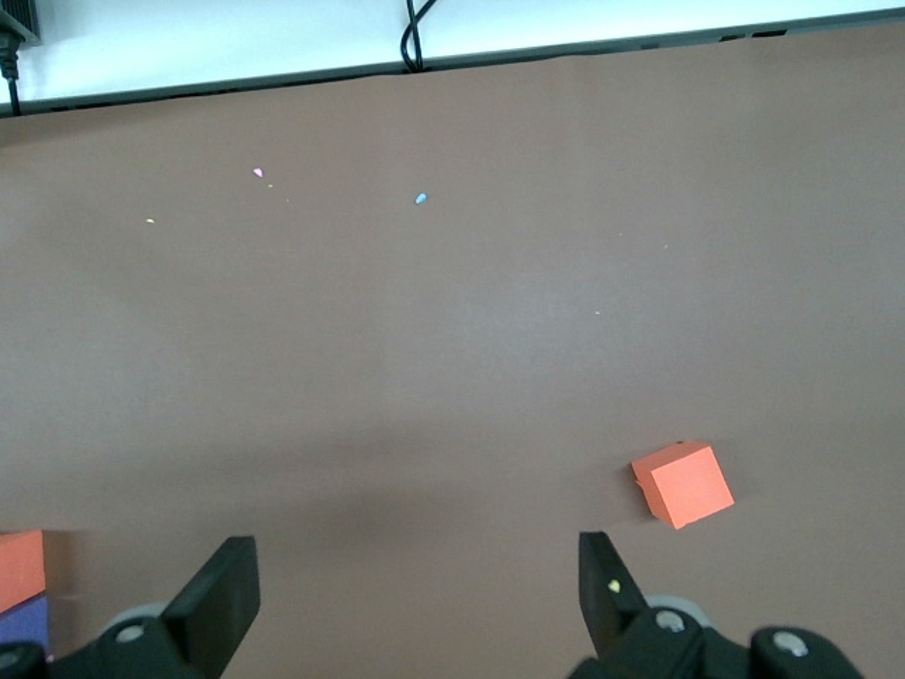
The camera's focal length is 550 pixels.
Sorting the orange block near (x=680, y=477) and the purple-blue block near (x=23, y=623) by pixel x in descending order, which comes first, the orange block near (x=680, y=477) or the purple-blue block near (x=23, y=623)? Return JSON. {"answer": "the orange block"}
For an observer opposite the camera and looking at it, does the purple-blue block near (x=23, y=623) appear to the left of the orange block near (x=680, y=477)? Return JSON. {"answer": "no"}
